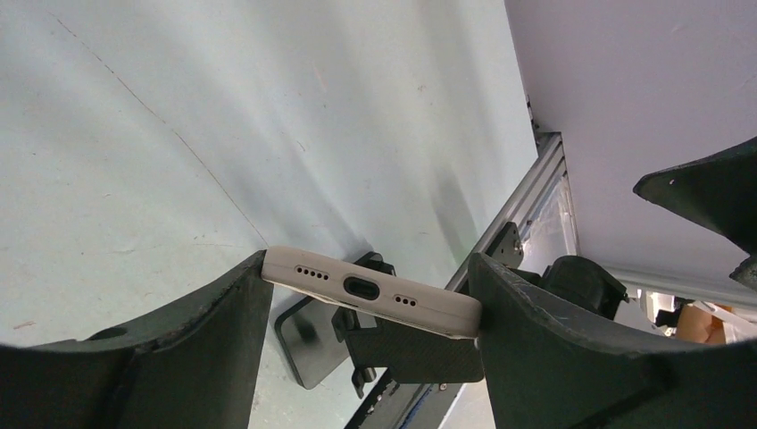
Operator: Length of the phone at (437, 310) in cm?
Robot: approx. 7 cm
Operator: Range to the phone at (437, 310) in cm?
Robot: approx. 11 cm
